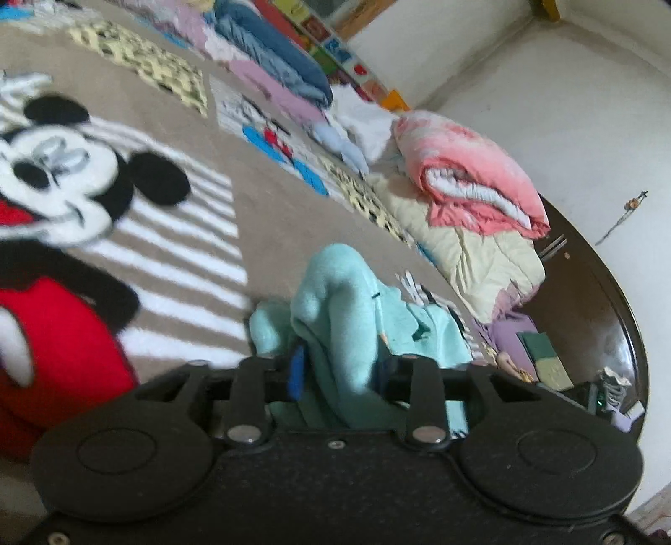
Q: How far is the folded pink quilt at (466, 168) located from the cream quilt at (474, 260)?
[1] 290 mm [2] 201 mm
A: 1
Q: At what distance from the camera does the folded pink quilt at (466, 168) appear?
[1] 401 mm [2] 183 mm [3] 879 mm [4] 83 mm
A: 3
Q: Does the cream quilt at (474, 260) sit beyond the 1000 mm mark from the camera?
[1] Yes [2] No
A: 2
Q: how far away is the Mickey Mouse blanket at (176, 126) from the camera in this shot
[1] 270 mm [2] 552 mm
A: 1
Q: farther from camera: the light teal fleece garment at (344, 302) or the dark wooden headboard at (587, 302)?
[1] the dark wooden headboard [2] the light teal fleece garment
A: 1
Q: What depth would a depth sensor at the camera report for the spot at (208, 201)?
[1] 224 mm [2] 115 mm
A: 1
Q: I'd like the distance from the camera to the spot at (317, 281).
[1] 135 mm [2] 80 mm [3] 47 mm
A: 1
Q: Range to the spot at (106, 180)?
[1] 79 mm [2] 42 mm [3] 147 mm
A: 3
